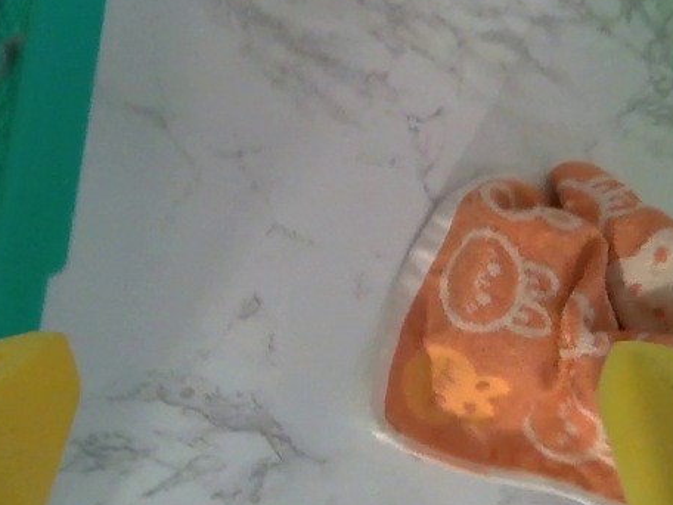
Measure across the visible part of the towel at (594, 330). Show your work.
Real size ≈ 16.1 cm
Endpoints: (508, 480), (663, 213)
Size in pixels = √((663 - 508)² + (480 - 213)²) = 309 px
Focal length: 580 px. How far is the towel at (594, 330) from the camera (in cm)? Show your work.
Distance from the camera = focal length · real size / size in pixels = 580 · 16.1 / 309 = 30.2 cm
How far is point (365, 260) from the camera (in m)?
0.293
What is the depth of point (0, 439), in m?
0.077
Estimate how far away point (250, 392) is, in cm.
25.5
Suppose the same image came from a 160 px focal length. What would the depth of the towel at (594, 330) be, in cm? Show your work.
Distance from the camera = focal length · real size / size in pixels = 160 · 16.1 / 309 = 8.3 cm
